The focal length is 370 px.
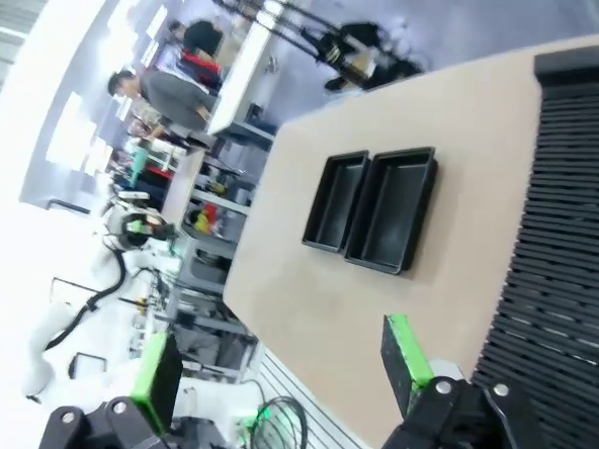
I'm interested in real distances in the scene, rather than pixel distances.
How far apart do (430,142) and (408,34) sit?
2078mm

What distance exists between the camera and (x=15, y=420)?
210.5cm

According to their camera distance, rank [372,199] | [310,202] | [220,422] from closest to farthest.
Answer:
[372,199] → [310,202] → [220,422]

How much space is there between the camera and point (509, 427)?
0.075 metres

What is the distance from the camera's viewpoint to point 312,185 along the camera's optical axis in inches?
33.23

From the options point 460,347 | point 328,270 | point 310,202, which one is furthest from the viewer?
point 310,202

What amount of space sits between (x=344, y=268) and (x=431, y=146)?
25.7cm

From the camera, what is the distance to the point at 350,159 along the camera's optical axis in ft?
2.278

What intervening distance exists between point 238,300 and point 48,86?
3.651 m

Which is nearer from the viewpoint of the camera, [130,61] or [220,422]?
[220,422]

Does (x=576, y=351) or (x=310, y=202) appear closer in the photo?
(x=576, y=351)

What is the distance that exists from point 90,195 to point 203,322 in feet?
14.119

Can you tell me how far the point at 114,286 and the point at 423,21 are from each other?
7.671 ft

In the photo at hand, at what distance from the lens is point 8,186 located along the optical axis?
3022 mm

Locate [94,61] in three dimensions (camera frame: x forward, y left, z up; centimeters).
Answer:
(390.7, 263.9, 213.3)

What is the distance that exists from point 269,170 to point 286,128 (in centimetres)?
14.0

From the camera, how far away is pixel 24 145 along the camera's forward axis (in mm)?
3053

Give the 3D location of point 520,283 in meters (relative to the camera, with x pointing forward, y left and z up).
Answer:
(0.329, -0.229, -0.060)

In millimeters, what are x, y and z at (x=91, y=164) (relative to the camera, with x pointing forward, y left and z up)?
(5603, 3594, 1063)

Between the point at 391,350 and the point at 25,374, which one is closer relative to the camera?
the point at 391,350

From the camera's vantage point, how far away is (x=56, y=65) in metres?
3.052

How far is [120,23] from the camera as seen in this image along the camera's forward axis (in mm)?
4110

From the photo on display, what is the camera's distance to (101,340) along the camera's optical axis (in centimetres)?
230.2
